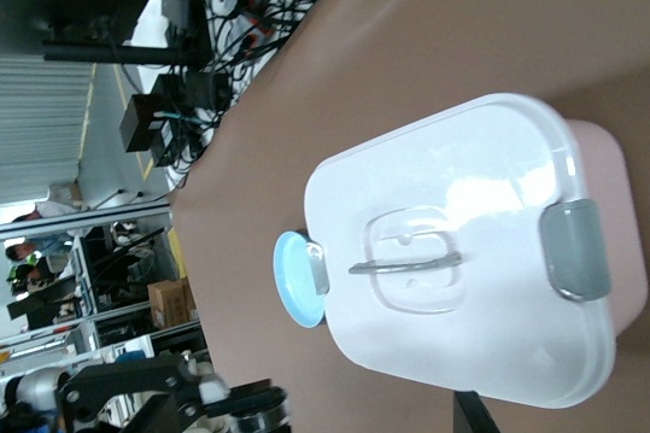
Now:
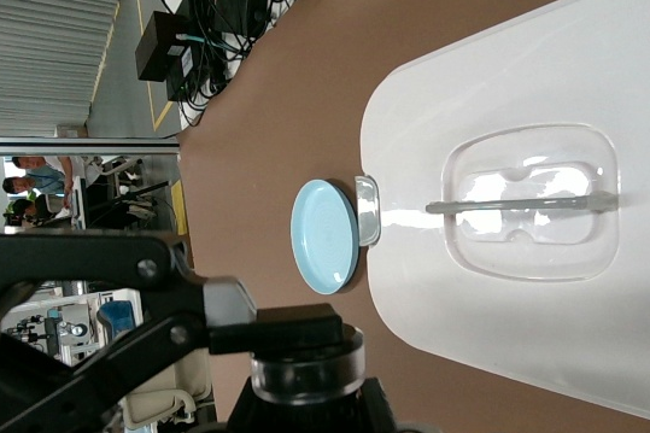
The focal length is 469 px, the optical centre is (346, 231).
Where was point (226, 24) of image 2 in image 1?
[196, 101]
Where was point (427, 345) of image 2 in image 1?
[373, 366]
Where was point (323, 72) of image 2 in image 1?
[282, 141]
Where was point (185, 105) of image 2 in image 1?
[169, 169]
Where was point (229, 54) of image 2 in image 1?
[203, 126]
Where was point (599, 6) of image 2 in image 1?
[430, 133]
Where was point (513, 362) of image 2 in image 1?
[425, 372]
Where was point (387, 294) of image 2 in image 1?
[341, 330]
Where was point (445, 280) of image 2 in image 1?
[376, 317]
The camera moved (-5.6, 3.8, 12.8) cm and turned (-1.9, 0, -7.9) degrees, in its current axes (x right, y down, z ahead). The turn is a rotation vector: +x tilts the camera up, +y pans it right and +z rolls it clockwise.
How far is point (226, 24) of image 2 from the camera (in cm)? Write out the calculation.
Same point in image 1: (196, 101)
Lens distortion: small
Corrected for the turn = (196, 101) rotated by (1.9, 0, 7.9) degrees = (215, 64)
Shift in y = 64 - 24 = 40 px
Pixels from centre = 64 - 231 = -167 px
Depth = (focal length * move down - pixels from centre * move ahead) / shift = (469 * 3.8 - (-167) * 12.8) / 40 = (1782.2 - (-2137.6)) / 40 = 3919.8 / 40 = 98.0 cm
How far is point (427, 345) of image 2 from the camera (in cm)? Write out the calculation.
Same point in image 1: (373, 366)
Lens distortion: small
Corrected for the turn = (373, 366) rotated by (1.9, 0, 7.9) degrees = (355, 352)
Shift in x = 355 - 427 = -72 px
Pixels from centre = 355 - 346 = 9 px
Depth = (focal length * move right - pixels from centre * move ahead) / shift = (469 * (-5.6) - 9 * 12.8) / (-72) = (-2626.4 - 115.2) / (-72) = -2741.6 / (-72) = 38.1 cm
